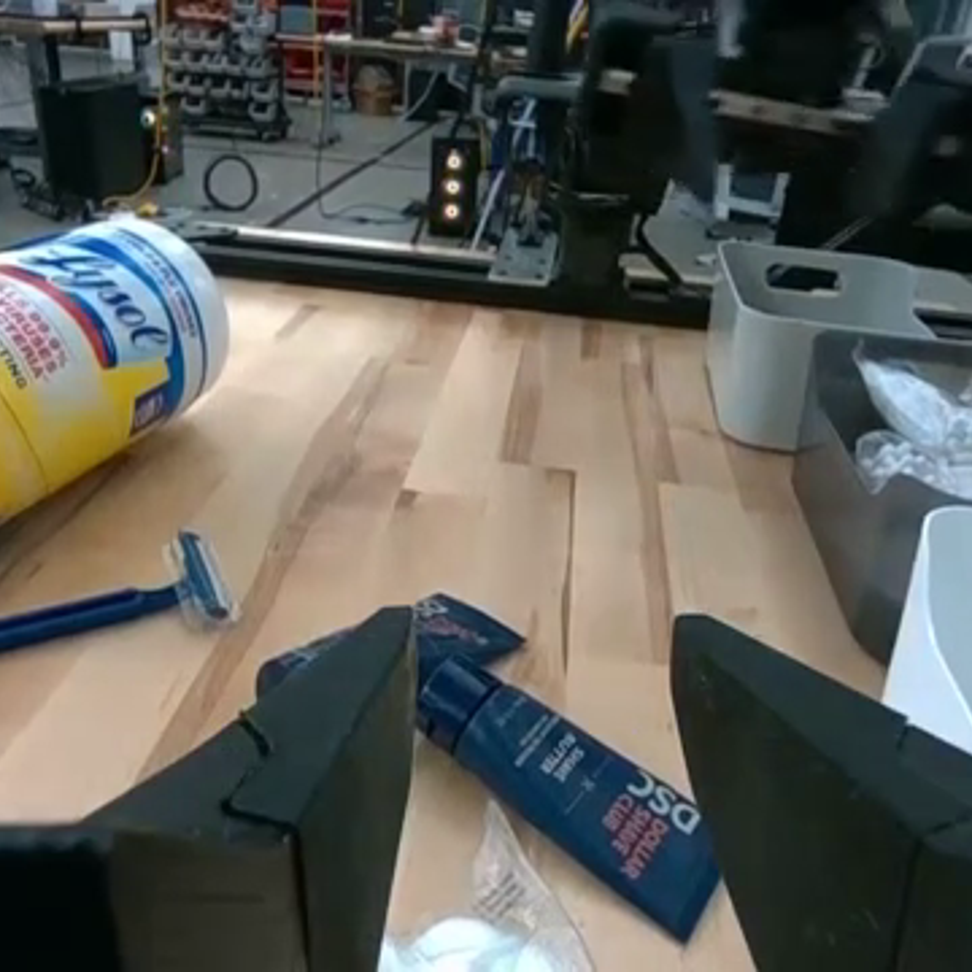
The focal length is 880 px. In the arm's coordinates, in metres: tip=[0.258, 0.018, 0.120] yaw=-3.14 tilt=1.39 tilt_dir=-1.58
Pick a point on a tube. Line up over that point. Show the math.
Tube: pixel (557, 795)
Where the gripper would land: below the image
Offset right in the image ~ 0.028 m
Offset up in the image ~ 0.097 m
Image right, in the arm's axes = (cos(yaw), sin(yaw)) = (cos(-3.14), sin(-3.14)) = (-1.000, -0.002)
Image up, in the arm's axes = (-sin(yaw), cos(yaw)) = (0.002, -1.000)
Move = offset right * image right + offset up * image up = 0.028 * (-1.000, -0.002) + 0.097 * (0.002, -1.000) = (-0.028, -0.097) m
New position = tip + move = (0.258, 0.018) + (-0.028, -0.097) = (0.230, -0.079) m
Distance to move = sqrt((-0.028)**2 + (-0.097)**2) = 0.101 m
Already lined up (within 0.02 m)? 0.101 >= 0.02, so no
